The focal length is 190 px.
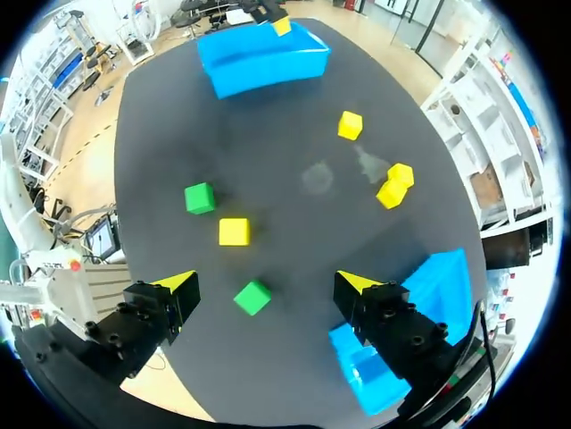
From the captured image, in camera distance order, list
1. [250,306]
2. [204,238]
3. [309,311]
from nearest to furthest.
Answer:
[250,306] < [309,311] < [204,238]

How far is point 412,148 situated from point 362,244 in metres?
0.21

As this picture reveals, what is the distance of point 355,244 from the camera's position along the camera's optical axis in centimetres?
23.3

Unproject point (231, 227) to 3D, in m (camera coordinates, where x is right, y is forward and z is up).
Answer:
(-0.050, 0.213, -0.021)

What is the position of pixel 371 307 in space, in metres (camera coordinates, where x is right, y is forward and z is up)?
(0.041, 0.066, -0.043)

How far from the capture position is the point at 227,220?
21.5 cm

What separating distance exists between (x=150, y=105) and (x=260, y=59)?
0.26 m

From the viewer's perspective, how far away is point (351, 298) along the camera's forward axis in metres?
0.08

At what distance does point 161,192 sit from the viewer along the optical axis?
255mm

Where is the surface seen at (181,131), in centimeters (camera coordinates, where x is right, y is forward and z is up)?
(-16.1, 27.8, 13.3)

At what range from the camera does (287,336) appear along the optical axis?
0.684 ft

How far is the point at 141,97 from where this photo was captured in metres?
0.31

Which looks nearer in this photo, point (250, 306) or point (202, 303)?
point (250, 306)

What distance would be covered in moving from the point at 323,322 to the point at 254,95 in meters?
0.37

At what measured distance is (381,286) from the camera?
7.6 centimetres

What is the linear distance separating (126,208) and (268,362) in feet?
1.09

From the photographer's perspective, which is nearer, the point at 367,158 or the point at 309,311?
the point at 309,311

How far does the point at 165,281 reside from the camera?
82 mm

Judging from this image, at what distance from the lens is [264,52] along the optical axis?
13.13 inches

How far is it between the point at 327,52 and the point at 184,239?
39.0 cm

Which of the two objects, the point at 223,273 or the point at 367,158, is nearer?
the point at 223,273

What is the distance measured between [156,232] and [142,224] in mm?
34

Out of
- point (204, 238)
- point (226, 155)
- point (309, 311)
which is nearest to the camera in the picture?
point (309, 311)
